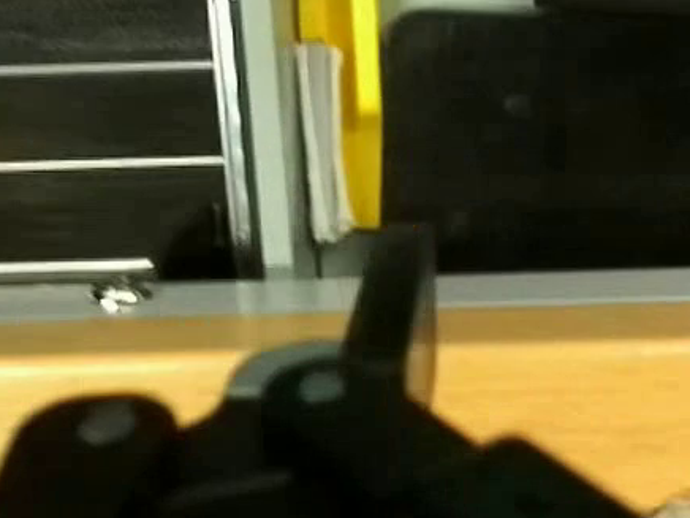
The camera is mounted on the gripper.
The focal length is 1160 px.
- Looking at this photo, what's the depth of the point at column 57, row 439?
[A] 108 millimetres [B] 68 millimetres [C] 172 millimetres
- A
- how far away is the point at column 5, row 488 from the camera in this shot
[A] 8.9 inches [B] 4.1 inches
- B
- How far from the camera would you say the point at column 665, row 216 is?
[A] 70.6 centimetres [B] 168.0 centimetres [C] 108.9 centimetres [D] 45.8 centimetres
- D
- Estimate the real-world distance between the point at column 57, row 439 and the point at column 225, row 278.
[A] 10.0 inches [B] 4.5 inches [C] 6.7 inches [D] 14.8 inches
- D
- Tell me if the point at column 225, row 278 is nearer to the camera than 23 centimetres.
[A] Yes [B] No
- B
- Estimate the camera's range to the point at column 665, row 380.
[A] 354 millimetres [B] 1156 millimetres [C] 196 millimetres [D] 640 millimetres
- A
